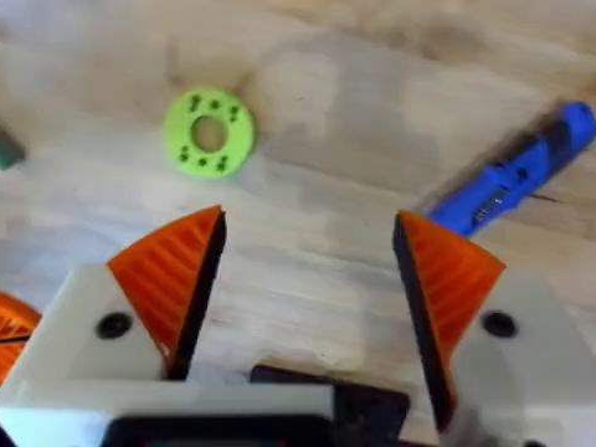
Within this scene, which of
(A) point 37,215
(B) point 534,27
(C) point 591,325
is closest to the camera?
(B) point 534,27

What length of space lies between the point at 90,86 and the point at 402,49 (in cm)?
31.4

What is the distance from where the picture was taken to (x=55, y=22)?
1.424 ft

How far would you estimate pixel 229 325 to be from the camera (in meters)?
0.534

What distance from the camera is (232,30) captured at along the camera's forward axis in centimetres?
43.9

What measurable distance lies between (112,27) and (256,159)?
18.7cm

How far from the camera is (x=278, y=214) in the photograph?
496 millimetres

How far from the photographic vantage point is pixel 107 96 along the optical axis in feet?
1.493

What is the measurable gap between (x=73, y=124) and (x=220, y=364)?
31.5 centimetres

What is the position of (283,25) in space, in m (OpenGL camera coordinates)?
(-0.014, 0.193, -0.439)

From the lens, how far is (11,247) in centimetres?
50.0

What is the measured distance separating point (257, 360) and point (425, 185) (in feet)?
0.930

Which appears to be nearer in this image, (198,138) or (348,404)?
(198,138)

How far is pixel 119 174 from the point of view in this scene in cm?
47.9

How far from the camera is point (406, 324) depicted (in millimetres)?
540

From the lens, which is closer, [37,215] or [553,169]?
[553,169]

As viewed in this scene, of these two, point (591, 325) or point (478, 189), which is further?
point (591, 325)

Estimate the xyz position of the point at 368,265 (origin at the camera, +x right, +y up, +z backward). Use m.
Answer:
(0.079, -0.047, -0.516)

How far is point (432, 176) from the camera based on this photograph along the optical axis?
48.7cm

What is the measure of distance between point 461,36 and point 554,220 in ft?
0.746

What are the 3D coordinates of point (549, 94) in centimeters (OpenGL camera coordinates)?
(25.7, 13.2, -46.3)

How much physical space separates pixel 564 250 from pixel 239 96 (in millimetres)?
399

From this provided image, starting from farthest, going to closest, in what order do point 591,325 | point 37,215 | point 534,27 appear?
1. point 591,325
2. point 37,215
3. point 534,27
